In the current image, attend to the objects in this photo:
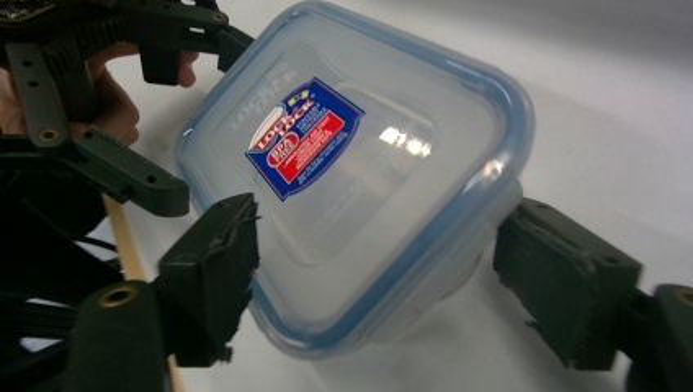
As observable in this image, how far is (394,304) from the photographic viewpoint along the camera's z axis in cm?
7.7

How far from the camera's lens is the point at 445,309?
0.123 metres

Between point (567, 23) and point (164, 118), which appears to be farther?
point (164, 118)

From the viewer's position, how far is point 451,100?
0.080m

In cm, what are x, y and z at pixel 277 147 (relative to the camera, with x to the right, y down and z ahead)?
(-2.0, -1.4, 10.4)

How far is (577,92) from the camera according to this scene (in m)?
0.134

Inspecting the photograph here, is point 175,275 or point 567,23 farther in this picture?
point 567,23

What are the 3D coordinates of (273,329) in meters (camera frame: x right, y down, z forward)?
(-0.017, 0.031, 0.081)

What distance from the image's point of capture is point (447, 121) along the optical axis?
0.079 m

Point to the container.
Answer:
[360,164]

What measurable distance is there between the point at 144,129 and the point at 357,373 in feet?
0.798

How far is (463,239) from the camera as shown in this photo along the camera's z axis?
7.3 centimetres

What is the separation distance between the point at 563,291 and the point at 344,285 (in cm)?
4.3

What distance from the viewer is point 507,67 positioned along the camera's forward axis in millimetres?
152

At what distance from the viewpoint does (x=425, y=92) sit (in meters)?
0.085

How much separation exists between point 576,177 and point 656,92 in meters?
0.040

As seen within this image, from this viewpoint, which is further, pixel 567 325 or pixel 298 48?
pixel 298 48

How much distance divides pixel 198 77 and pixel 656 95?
0.267m
